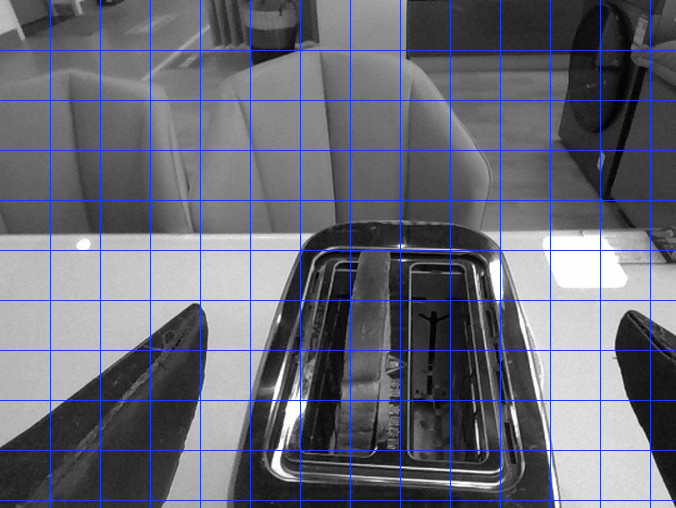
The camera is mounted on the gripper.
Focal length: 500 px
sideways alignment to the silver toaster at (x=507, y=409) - right 6.2 cm
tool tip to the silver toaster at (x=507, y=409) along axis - 9.4 cm
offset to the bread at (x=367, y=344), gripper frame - left 0.9 cm, then down 10.6 cm, then forward 10.1 cm
